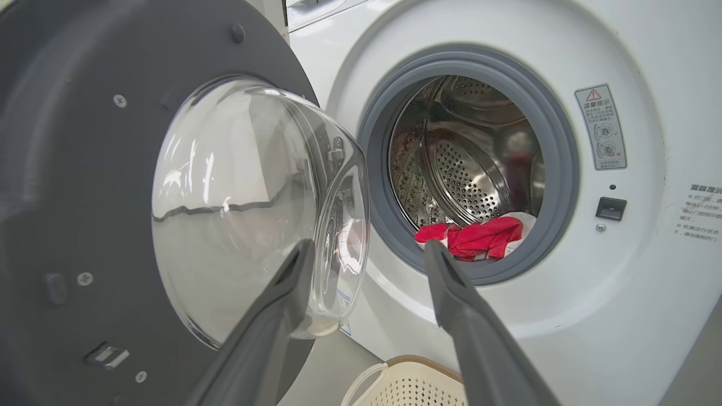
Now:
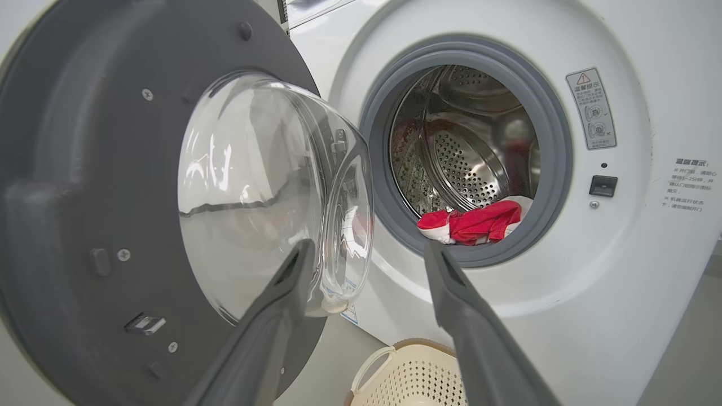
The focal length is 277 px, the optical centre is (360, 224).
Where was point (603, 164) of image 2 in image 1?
[612, 186]
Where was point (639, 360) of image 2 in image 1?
[643, 391]
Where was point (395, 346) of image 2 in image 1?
[388, 363]
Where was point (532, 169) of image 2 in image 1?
[534, 183]
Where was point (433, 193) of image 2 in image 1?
[432, 203]
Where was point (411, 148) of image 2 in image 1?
[411, 156]
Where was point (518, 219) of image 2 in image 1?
[519, 236]
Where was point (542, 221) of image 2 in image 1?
[545, 241]
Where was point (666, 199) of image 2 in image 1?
[678, 226]
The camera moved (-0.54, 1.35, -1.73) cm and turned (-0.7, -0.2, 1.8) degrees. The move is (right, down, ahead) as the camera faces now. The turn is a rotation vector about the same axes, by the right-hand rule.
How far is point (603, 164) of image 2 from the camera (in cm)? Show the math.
Same point in image 1: (612, 186)
Lens distortion: too large to triangulate
Depth ≈ 27.6 cm
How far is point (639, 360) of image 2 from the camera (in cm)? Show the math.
Same point in image 1: (643, 391)
Lens distortion: too large to triangulate
Depth ≈ 30.1 cm
